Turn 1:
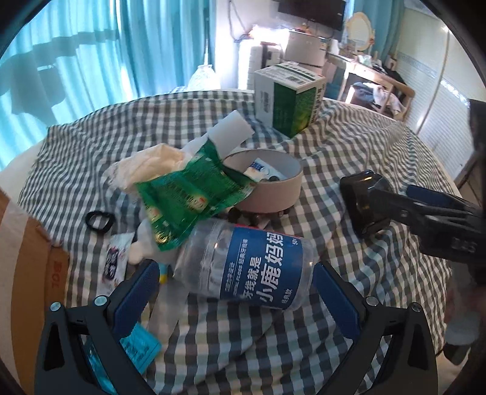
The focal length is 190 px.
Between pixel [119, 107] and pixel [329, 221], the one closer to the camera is pixel [329, 221].
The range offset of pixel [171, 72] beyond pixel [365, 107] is 291 mm.
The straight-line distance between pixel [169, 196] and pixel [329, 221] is 157 mm.
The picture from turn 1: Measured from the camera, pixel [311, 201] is 199 mm away.
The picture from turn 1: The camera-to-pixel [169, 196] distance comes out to 138 mm.
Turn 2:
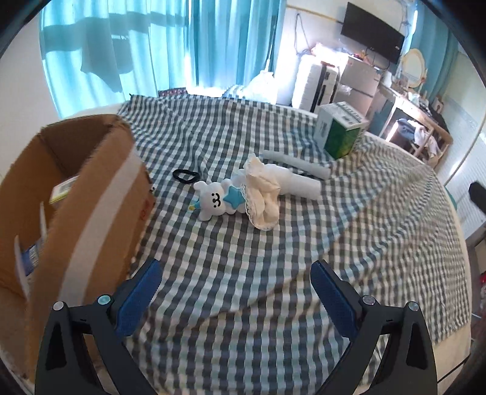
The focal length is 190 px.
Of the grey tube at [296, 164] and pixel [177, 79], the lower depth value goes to the grey tube at [296, 164].
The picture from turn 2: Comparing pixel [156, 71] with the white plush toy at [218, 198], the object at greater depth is pixel [156, 71].
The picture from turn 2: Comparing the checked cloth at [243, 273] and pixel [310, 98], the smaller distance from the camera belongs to the checked cloth at [243, 273].
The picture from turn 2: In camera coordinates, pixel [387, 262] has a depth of 218 mm.
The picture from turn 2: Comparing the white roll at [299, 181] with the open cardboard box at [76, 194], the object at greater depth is the white roll.
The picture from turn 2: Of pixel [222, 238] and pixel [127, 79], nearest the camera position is pixel [222, 238].
